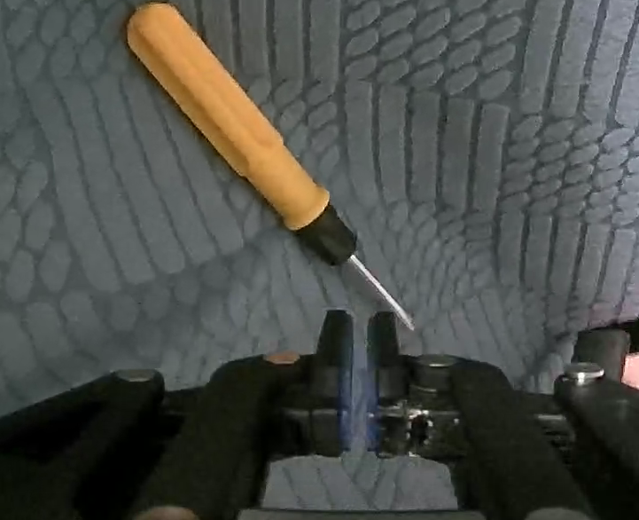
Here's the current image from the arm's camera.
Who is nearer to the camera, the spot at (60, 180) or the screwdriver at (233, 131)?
spot at (60, 180)

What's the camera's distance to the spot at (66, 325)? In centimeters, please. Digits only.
18.3

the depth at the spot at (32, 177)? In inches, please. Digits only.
7.1

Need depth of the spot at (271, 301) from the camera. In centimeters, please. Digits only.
23.9

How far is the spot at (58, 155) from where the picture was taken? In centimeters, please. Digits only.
18.7

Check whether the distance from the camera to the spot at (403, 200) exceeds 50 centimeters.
Nope

